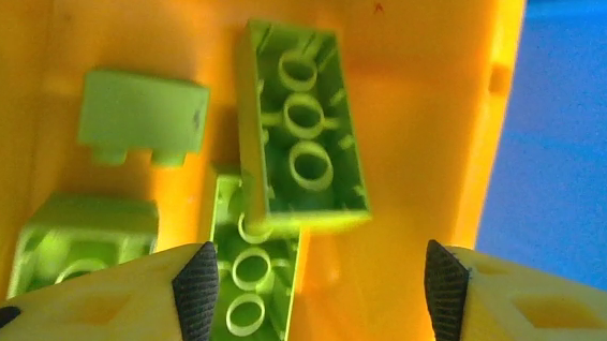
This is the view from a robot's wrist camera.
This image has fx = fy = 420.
**From the camera's own point of view, is the blue bin seen at 572,209 toward its right or left?**
Right.

**Suppose the photo fades out column by column, beginning on the right. Is the green brick seen at 131,110 gone before the middle of the picture?**
No.

